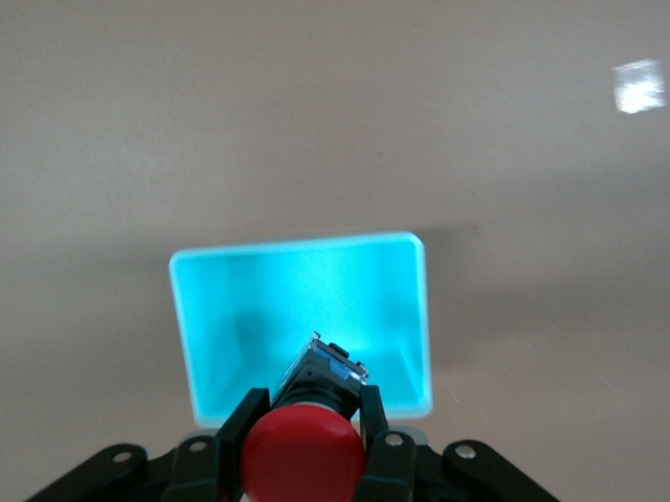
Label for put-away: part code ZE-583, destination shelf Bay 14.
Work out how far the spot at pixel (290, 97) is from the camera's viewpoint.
27.8cm
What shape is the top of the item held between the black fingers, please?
Round
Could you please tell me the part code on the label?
ZE-583
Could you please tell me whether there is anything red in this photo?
Yes, there is.
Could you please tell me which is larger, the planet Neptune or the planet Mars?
Neptune is larger than Mars.
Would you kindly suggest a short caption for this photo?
Gripper holding a part above a bin
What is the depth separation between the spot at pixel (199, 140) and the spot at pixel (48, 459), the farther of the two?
5.4cm
